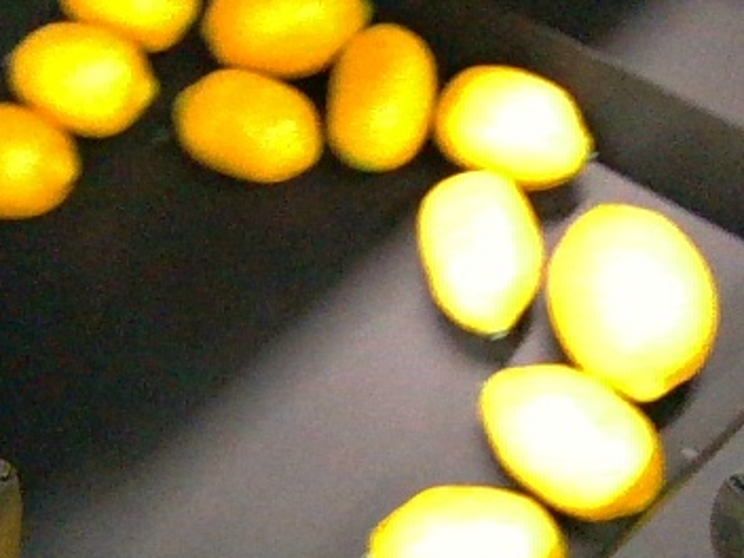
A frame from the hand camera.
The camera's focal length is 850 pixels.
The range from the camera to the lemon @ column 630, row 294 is 34 centimeters.
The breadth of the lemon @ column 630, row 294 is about 8 centimeters.
